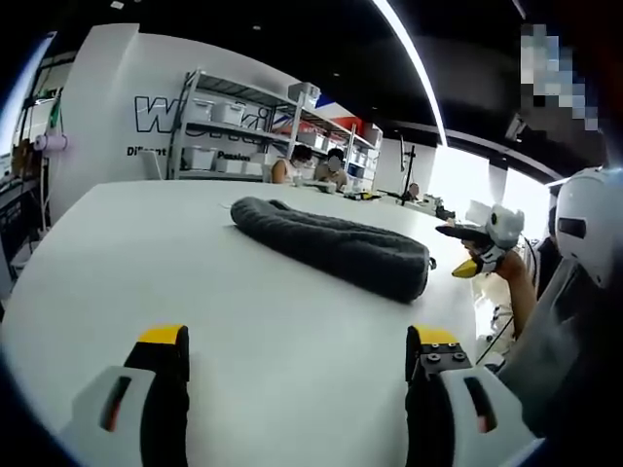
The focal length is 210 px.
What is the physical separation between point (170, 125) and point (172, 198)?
7.151 ft

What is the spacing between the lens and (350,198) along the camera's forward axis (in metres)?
1.336

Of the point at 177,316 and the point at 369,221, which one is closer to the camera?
the point at 177,316

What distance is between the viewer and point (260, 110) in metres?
2.651

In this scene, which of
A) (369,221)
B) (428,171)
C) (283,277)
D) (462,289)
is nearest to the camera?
(283,277)

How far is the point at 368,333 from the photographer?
0.555 ft

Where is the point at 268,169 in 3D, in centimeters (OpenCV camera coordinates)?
(-46.4, -79.9, 240.6)

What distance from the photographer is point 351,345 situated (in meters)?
0.152

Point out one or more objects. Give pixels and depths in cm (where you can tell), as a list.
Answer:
- dark grey towel [331,248]: 27.0 cm
- person [574,291]
- white table [146,253]: 21.0 cm

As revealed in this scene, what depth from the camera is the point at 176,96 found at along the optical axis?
169.6 cm

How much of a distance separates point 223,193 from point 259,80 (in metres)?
2.785

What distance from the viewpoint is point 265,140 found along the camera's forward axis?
2.888m

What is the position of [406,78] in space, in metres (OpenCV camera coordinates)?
(1.701, -2.658, 2.412)

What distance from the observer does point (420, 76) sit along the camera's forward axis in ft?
6.281

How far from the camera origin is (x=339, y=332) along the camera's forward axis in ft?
0.547

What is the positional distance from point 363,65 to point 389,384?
3.684 m

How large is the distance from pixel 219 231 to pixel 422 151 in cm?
669.0

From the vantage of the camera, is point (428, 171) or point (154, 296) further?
point (428, 171)
